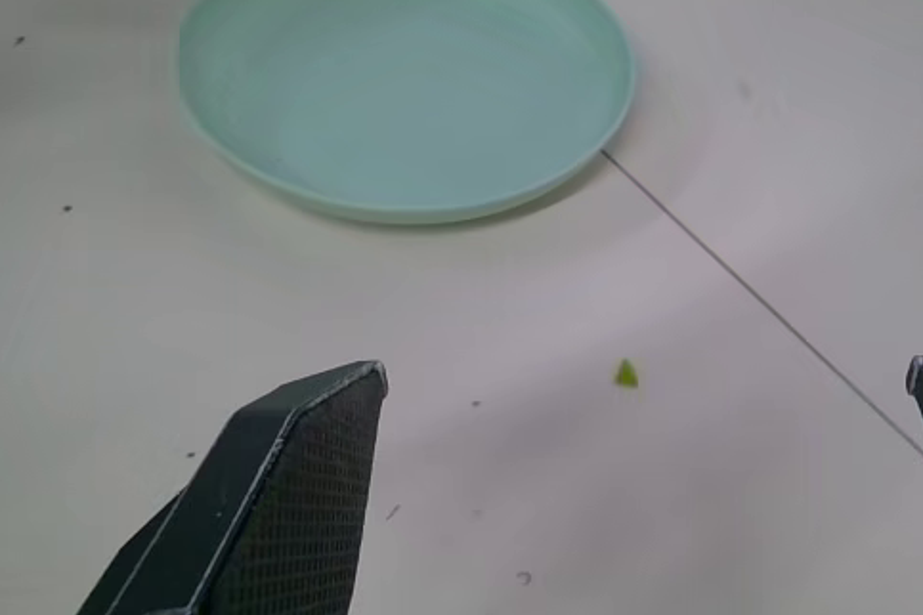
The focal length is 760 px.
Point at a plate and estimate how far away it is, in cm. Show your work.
Location: (402, 65)
Edges: (178, 75), (633, 75)
Span in pixels = 633 − 178 = 455 px
Actual span ≈ 20.3 cm
Depth = focal length × actual span ÷ span in pixels = 760 × 20.3 ÷ 455 = 33.9 cm
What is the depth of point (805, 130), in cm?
38.1
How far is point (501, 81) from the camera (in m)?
0.361
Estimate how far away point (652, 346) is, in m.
0.291
